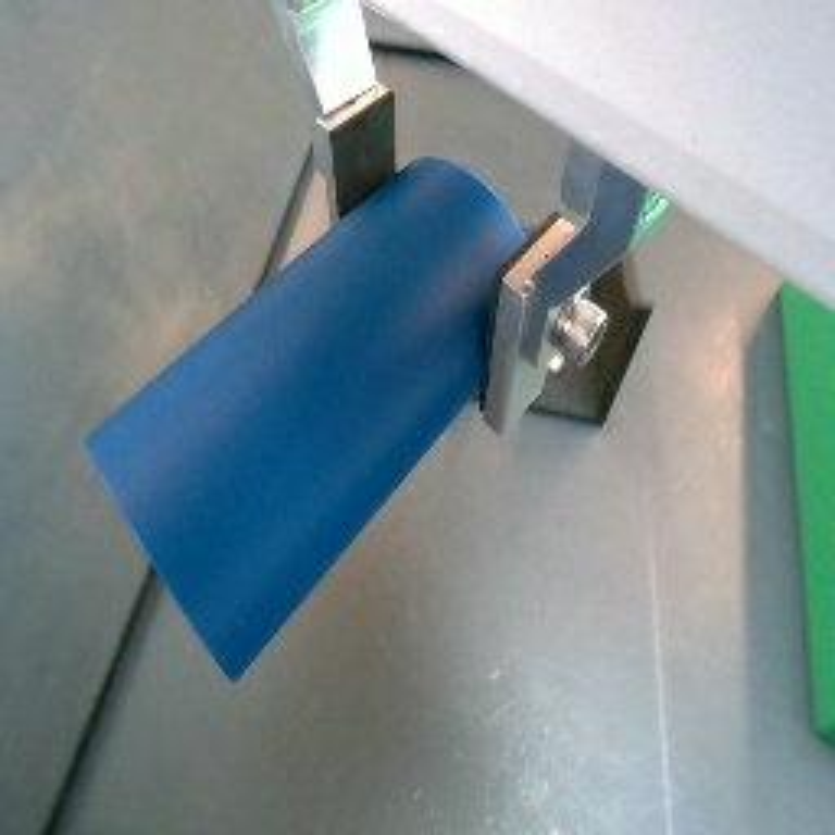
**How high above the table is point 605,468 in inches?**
0.0 inches

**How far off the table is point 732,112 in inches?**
8.6 inches

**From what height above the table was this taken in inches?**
9.6 inches

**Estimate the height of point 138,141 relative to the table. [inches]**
2.8 inches

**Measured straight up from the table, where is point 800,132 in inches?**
8.6 inches

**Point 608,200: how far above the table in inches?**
7.5 inches

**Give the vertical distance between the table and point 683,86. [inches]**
8.6 inches

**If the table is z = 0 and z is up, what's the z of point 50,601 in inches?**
1.2 inches

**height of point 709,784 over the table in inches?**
0.0 inches

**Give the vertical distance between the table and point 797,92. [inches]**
8.7 inches

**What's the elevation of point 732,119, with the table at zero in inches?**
8.6 inches

